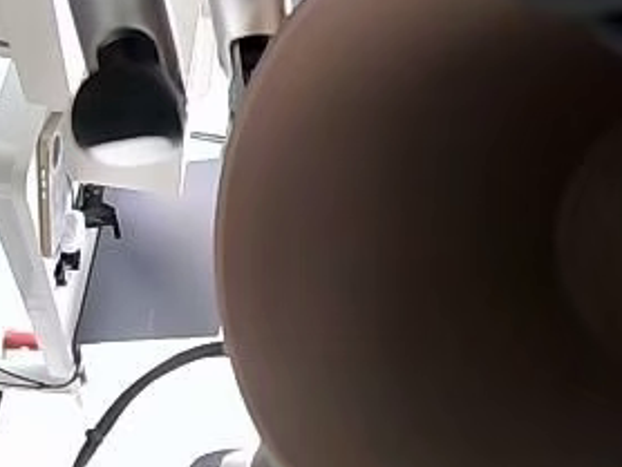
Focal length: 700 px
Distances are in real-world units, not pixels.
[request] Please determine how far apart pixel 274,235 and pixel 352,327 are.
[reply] 2.6 centimeters
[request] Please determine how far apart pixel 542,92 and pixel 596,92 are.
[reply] 1.3 centimeters
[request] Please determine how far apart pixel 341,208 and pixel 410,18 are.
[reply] 4.2 centimeters
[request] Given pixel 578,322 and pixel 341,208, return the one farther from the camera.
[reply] pixel 578,322
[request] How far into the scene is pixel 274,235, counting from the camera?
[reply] 14.2 centimeters
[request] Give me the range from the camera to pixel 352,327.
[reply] 14.8 centimeters
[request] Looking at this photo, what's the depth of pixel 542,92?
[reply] 14.6 centimeters
